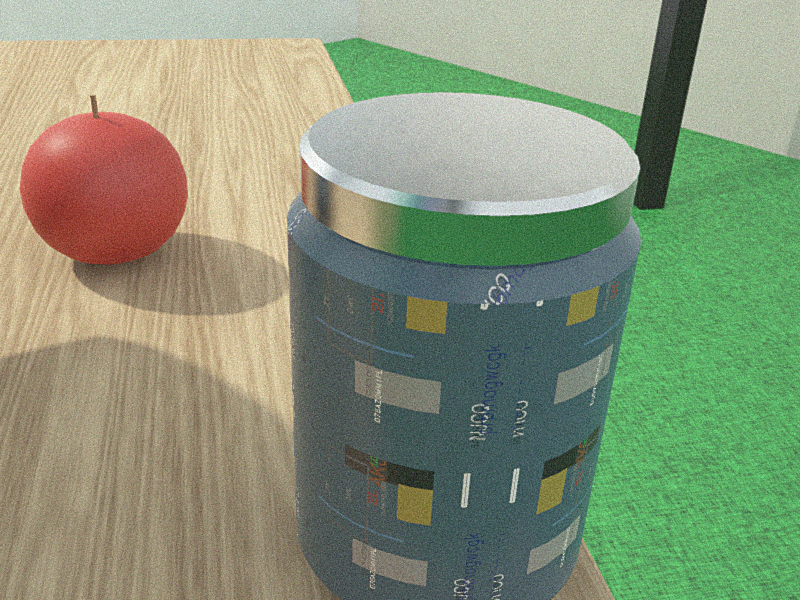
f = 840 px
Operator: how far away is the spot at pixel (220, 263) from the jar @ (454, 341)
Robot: The distance of the jar @ (454, 341) from the spot at pixel (220, 263) is about 25.2 cm.
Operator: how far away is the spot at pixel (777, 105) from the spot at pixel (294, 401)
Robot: The distance of the spot at pixel (294, 401) from the spot at pixel (777, 105) is about 314.9 cm.
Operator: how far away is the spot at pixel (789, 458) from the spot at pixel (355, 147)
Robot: The distance of the spot at pixel (355, 147) from the spot at pixel (789, 458) is about 158.0 cm.
